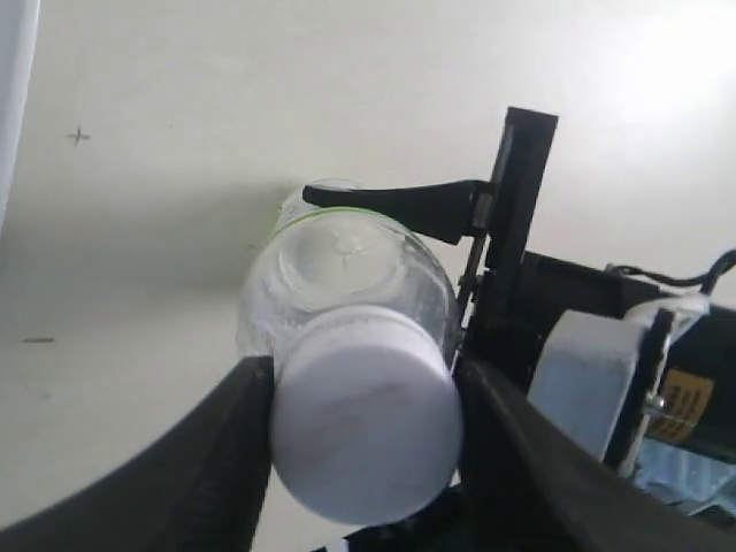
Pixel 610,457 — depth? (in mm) It's about 139 mm away.
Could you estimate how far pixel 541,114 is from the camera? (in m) Around 0.20 m.
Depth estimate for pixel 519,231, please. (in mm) Roughly 196 mm from the viewpoint.
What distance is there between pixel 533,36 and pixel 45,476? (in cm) It's about 38 cm.
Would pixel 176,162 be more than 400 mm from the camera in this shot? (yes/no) No
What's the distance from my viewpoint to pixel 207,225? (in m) Depth: 0.30 m.
